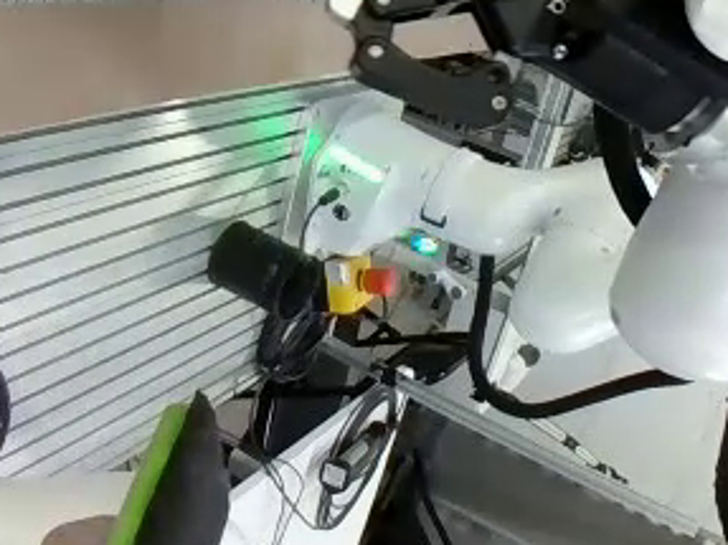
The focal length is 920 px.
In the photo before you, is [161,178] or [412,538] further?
[412,538]

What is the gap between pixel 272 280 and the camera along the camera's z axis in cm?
101.1

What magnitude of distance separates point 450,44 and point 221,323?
1.426 ft

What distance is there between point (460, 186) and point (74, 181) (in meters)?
0.467

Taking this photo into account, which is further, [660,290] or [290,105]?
[290,105]

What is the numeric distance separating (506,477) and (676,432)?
792mm

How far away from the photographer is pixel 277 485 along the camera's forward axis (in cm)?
117.1

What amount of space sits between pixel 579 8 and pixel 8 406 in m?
0.676

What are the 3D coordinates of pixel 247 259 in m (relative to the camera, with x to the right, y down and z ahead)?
(-0.130, -0.013, 1.019)

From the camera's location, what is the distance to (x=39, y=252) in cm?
77.1

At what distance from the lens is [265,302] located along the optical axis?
39.59 inches

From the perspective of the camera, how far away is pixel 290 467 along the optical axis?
47.11 inches

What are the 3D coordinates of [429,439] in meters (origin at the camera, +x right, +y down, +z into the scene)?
(0.267, 0.694, 3.752)

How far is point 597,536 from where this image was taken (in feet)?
12.689

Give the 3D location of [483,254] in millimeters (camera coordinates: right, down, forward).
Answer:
(142, -20, 1092)

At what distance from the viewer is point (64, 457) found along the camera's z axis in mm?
937

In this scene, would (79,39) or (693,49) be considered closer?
(693,49)

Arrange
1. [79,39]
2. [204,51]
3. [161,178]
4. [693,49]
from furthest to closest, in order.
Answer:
[161,178], [204,51], [79,39], [693,49]

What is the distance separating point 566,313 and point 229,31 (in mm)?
546

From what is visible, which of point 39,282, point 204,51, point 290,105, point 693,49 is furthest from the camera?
point 290,105

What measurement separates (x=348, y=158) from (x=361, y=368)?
15.85 inches

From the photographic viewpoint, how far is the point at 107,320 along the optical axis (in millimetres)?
905

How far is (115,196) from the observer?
0.832 meters
